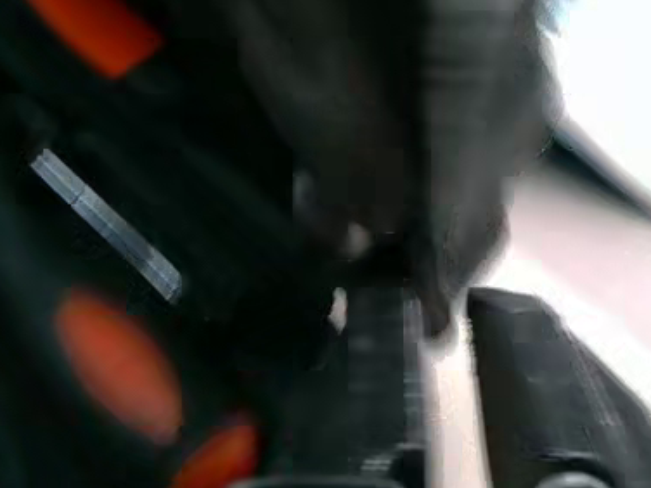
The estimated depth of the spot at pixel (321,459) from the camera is 2.8 in.
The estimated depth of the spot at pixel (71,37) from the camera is 5.5 in.
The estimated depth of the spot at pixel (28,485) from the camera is 4.4 in.
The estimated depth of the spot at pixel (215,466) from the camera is 4.5 in.
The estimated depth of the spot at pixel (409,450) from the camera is 2.8 in.
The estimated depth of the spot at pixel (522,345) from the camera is 3.5 in.
